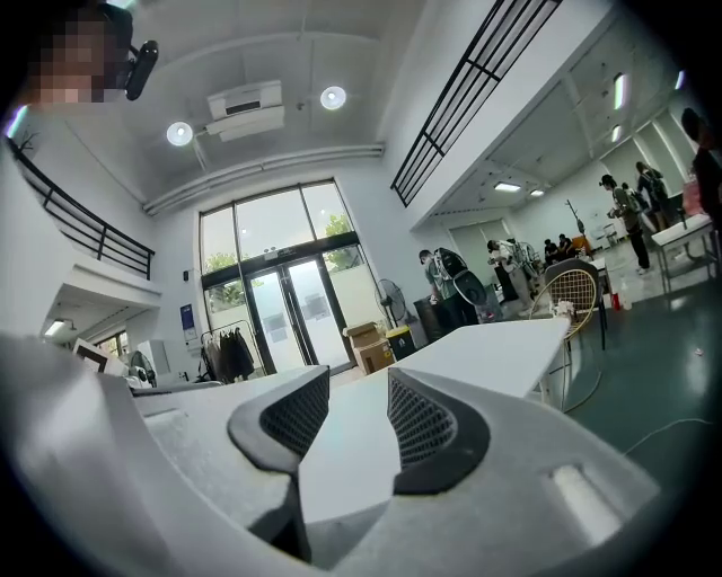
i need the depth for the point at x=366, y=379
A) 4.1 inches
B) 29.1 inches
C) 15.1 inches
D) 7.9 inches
B)
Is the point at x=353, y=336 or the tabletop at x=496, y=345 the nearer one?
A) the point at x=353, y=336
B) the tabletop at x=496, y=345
B)
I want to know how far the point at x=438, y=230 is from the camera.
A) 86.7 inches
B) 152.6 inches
B)
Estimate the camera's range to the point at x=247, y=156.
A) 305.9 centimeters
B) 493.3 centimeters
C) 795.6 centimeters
A)
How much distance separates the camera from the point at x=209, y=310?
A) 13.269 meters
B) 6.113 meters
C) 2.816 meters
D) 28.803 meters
C)
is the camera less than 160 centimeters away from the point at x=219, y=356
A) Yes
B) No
B)
